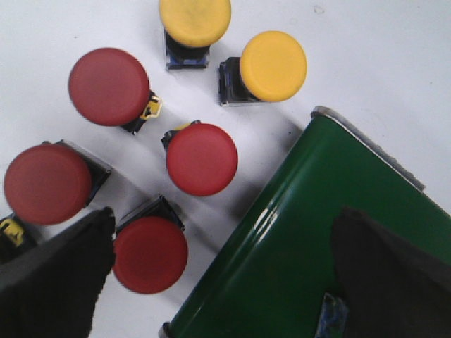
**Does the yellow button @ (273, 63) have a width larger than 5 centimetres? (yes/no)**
No

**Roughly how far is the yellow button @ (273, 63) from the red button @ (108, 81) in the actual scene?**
~8.6 centimetres

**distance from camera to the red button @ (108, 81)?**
~17.0 centimetres

